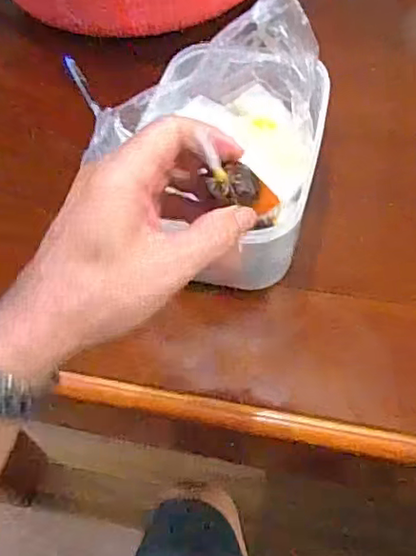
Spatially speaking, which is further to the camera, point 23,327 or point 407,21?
point 407,21

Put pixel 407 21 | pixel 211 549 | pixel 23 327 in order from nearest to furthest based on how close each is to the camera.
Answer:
1. pixel 23 327
2. pixel 211 549
3. pixel 407 21

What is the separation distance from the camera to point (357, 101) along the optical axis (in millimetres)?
1300

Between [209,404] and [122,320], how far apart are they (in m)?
0.221

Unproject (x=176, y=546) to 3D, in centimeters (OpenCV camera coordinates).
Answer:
(-3.0, 26.4, 62.2)

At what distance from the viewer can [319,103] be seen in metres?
0.519

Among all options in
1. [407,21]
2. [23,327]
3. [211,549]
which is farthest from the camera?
[407,21]

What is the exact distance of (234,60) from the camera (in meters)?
0.525

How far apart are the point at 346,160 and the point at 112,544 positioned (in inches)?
36.77

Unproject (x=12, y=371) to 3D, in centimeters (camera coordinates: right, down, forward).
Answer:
(-9.1, 4.3, 28.6)

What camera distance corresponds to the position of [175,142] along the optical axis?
0.295m

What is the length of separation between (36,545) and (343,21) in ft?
3.864

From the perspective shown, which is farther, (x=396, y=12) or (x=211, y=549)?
(x=396, y=12)

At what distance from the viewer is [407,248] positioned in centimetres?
132.9

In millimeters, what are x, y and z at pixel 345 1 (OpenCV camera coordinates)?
(290, -585, 1197)

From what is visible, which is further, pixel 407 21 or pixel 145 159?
pixel 407 21

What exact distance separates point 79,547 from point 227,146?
999 mm

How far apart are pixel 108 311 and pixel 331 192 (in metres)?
1.222

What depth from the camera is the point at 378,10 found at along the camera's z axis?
116.8 centimetres

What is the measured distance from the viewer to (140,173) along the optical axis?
285mm

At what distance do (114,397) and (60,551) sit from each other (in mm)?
764

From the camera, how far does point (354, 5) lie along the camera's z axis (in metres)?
1.191

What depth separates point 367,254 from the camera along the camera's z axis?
4.527 feet
